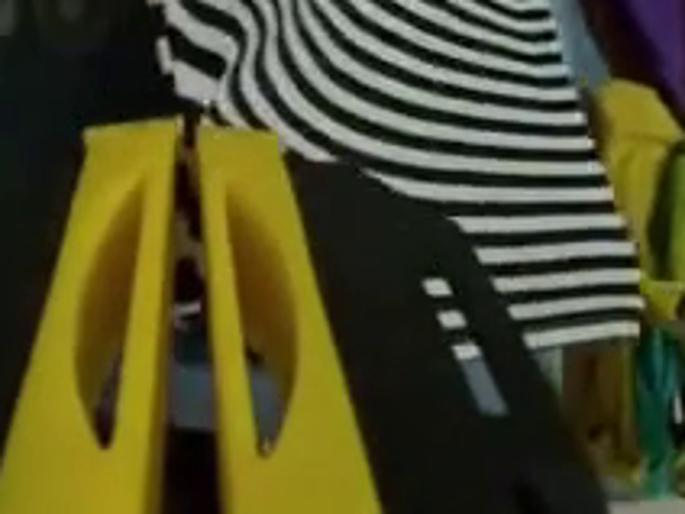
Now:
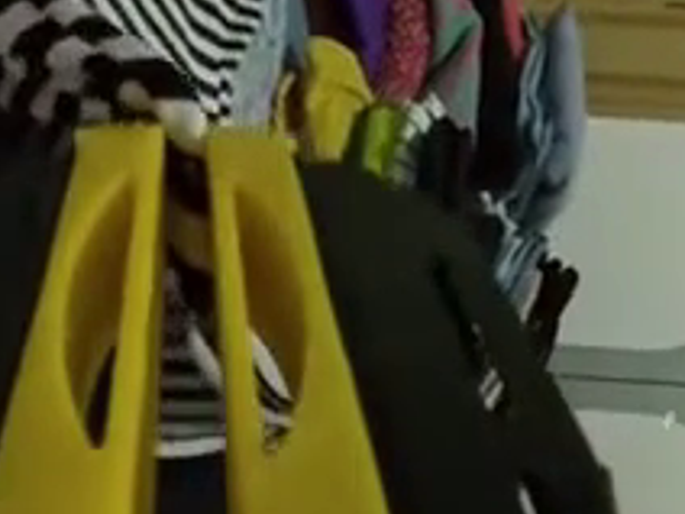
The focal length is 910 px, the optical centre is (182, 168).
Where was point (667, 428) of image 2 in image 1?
out of view
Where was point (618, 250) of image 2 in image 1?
out of view
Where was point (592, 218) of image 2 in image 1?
out of view
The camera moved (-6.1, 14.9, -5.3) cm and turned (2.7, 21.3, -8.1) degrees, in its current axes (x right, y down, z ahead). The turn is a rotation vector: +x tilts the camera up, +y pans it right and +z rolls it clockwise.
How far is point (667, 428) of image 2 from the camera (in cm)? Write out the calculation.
In image 1: out of view, so can't triangulate
Estimated depth ≈ 162.1 cm
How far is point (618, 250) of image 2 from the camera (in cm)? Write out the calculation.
In image 1: out of view, so can't triangulate
Estimated depth ≈ 176.4 cm
